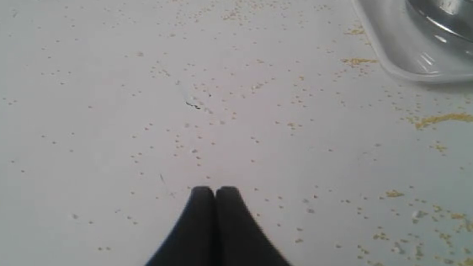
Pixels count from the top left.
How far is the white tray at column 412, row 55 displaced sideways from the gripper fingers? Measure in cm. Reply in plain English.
For the white tray at column 412, row 55: 16.2 centimetres to the right.
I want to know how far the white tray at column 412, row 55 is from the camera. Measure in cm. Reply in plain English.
Roughly 33.6 centimetres.
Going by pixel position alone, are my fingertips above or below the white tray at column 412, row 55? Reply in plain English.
The fingertips appear below the white tray at column 412, row 55 in the shot.
